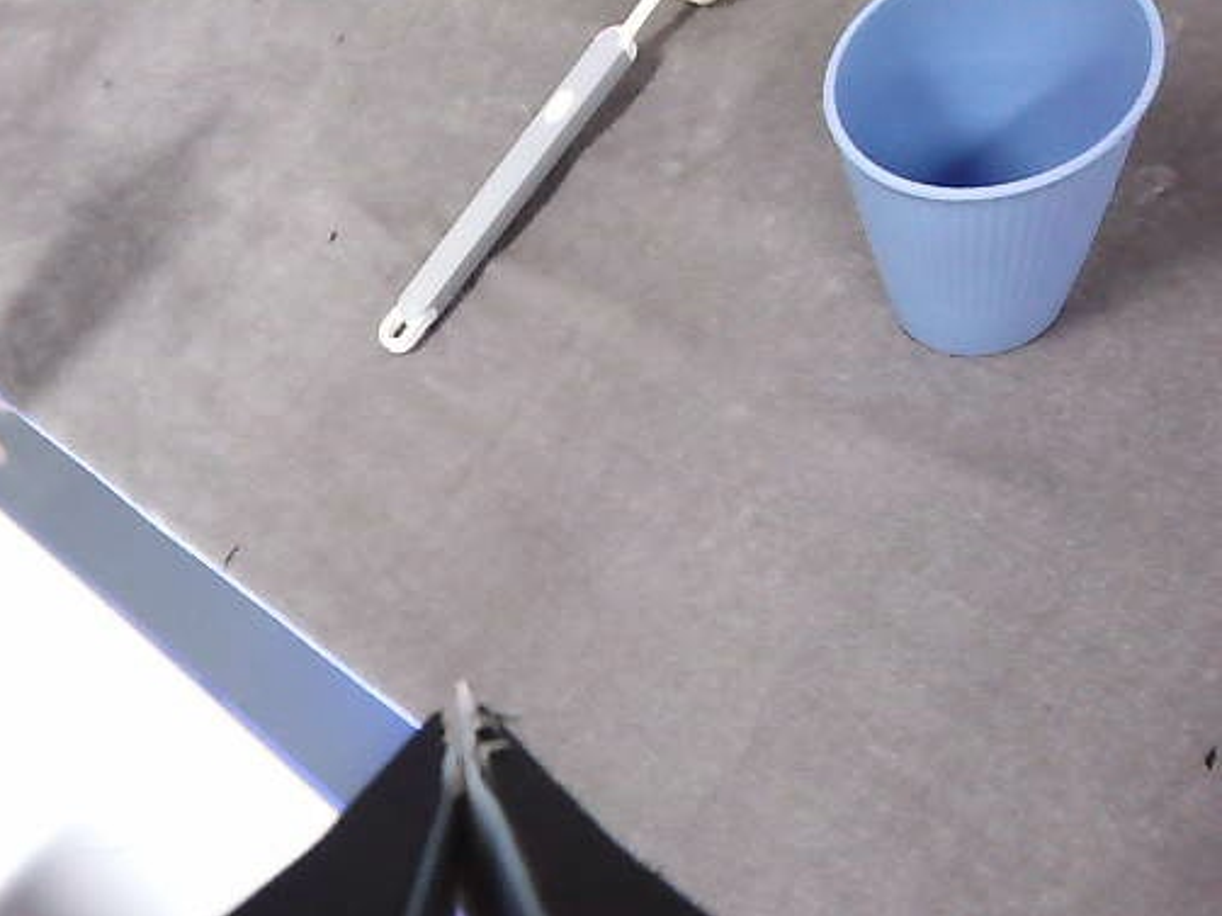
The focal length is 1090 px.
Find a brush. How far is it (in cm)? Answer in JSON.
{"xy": [525, 168], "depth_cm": 46.3}
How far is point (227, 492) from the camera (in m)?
0.471
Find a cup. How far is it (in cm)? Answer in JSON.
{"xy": [994, 149], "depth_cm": 34.0}
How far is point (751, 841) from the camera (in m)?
0.345
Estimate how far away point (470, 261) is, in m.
0.463
